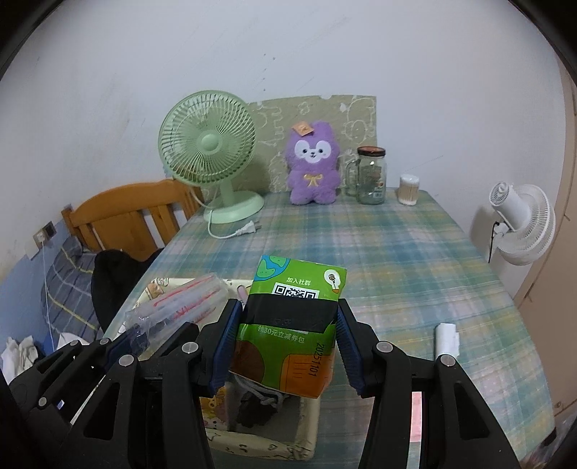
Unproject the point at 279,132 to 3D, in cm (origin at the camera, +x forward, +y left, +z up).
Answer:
(56.0, 2.0, 32.4)

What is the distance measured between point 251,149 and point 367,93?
14.01 inches

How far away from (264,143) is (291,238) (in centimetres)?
31.9

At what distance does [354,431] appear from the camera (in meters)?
0.157

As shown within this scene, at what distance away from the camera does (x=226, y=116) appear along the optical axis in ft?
1.261

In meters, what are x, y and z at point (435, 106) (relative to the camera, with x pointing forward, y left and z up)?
(0.437, -0.433, 0.413)

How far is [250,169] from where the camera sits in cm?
63.0

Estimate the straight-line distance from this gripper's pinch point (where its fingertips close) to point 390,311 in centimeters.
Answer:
20.5

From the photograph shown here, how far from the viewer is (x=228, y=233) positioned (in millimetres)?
496

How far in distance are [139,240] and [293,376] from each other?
0.960 meters

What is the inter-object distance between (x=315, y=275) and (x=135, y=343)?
0.384ft

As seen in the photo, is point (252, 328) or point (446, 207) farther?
point (446, 207)

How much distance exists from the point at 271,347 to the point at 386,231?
1.321 feet

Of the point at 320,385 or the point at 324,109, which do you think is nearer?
the point at 320,385

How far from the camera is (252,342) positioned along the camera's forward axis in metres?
0.099

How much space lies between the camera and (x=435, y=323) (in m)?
0.239

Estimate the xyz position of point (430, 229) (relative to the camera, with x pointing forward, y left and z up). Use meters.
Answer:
(0.414, -0.317, 0.043)

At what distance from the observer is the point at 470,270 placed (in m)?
0.298

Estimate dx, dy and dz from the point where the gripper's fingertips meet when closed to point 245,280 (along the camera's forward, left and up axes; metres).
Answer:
(0.086, 0.041, 0.005)

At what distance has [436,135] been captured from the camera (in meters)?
0.488

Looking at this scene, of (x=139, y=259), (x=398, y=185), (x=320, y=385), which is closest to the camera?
(x=320, y=385)

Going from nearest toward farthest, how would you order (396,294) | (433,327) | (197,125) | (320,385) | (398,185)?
(320,385)
(433,327)
(396,294)
(197,125)
(398,185)

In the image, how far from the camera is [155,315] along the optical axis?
0.387 feet

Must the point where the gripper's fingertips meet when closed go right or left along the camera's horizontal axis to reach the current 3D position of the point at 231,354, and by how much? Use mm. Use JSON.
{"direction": "left", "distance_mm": 26}

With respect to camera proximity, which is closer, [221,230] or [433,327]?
[433,327]

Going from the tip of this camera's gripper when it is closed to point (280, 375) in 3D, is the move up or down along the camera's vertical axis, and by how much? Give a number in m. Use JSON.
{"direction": "down", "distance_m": 0.020}

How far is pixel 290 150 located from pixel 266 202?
0.526 feet
